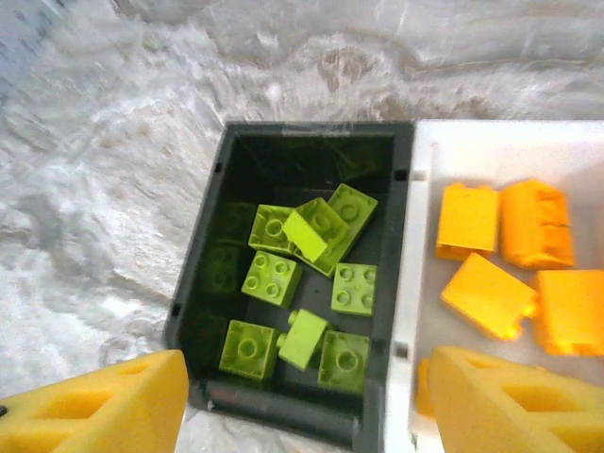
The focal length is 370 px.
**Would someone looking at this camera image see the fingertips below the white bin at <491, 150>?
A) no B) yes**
B

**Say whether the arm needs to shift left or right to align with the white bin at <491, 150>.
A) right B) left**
A

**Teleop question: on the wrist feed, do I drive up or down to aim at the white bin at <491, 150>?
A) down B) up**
B

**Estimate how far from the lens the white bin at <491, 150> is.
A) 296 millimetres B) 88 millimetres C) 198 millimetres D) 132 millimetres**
C

